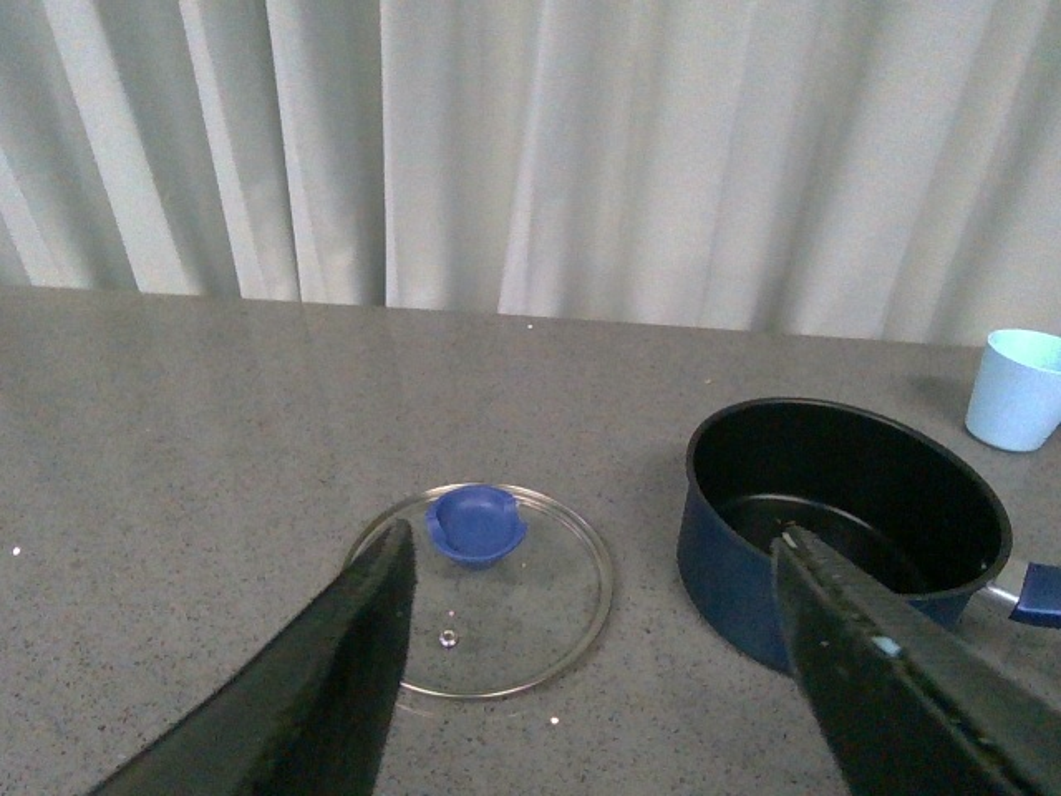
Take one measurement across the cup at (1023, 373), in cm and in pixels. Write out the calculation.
Real size ≈ 10.4 cm
Edge pixels: (1006, 450), (1033, 332)
Size in the image = √((1033 − 1006)² + (450 − 332)²) = 121 px
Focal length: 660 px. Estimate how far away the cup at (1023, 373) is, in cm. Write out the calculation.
Distance from the camera = focal length × real size / size in the image = 660 × 10.4 / 121 = 56.7 cm
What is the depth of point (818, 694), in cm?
8.7
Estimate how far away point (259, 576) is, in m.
0.410
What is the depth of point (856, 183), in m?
0.629
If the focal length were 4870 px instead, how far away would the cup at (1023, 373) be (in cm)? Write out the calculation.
Distance from the camera = focal length × real size / size in the image = 4870 × 10.4 / 121 = 418.6 cm
